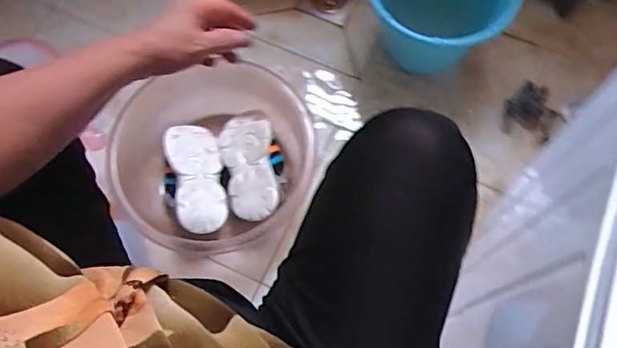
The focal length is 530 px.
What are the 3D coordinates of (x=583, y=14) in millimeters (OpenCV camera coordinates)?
(535, -311, 1032)

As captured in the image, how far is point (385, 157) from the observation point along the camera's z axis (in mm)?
439

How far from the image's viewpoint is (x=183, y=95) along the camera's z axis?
36.34 inches

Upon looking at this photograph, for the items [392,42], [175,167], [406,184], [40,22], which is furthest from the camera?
[40,22]

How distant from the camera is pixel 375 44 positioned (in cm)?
99.8

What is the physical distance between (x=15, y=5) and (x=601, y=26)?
3.863ft

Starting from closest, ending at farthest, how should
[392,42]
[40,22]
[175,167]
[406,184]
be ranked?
[406,184], [175,167], [392,42], [40,22]

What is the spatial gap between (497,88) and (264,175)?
438 mm

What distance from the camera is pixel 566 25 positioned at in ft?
3.398

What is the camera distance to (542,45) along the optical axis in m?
1.007

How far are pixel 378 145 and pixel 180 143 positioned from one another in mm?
513

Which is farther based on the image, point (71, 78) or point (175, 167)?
point (175, 167)

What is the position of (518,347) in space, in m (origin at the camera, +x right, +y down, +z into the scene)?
(0.247, 0.204, 0.624)

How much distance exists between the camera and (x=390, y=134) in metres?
0.436

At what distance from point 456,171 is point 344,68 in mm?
607

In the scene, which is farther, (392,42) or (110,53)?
(392,42)

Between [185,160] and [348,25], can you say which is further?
[348,25]

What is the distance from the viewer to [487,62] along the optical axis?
93.1 centimetres

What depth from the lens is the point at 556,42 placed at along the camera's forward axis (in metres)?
1.015

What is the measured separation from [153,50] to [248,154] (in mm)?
381

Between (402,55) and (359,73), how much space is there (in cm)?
8.7

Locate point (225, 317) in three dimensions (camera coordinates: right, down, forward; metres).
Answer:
(-0.051, 0.088, 0.326)

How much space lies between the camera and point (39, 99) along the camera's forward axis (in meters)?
0.430
